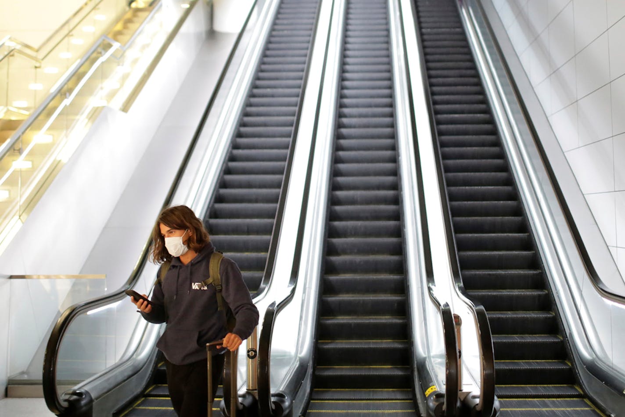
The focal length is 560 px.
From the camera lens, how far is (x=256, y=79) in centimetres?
946

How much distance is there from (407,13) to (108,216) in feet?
22.6

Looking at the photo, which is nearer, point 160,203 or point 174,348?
point 174,348

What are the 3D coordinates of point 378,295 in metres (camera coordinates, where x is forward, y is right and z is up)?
(5.47, 0.65, -0.85)

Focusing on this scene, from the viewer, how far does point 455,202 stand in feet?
20.8

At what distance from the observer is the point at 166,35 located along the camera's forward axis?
335 inches

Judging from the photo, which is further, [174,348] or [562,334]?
[562,334]

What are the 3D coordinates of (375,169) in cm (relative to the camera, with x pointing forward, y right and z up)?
(722, 81, 50)

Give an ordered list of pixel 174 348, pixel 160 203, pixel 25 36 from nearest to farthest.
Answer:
pixel 174 348 < pixel 160 203 < pixel 25 36

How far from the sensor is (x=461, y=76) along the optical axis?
8945mm

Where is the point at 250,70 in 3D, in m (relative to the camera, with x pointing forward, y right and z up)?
(9.31, -1.04, 2.31)

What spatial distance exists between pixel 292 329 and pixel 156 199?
303cm

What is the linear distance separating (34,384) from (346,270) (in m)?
2.97

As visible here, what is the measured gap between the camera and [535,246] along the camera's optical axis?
5582mm

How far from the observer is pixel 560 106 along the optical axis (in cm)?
627

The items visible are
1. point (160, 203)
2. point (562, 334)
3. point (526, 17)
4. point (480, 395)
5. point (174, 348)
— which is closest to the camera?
point (174, 348)

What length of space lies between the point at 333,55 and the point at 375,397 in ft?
21.5

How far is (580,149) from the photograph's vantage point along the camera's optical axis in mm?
5664

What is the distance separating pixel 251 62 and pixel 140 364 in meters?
6.40

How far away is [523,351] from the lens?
454 cm

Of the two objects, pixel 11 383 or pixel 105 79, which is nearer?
pixel 11 383

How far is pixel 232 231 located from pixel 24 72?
2.74m

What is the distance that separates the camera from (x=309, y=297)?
500 centimetres
